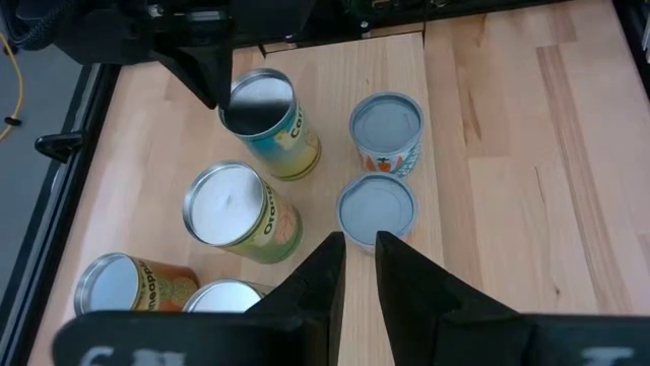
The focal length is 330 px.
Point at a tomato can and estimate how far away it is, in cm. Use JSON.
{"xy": [127, 283], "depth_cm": 29.2}
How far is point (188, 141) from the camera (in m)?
0.46
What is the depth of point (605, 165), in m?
0.33
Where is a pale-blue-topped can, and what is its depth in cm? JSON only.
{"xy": [262, 116], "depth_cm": 27.2}
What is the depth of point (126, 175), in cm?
46.2
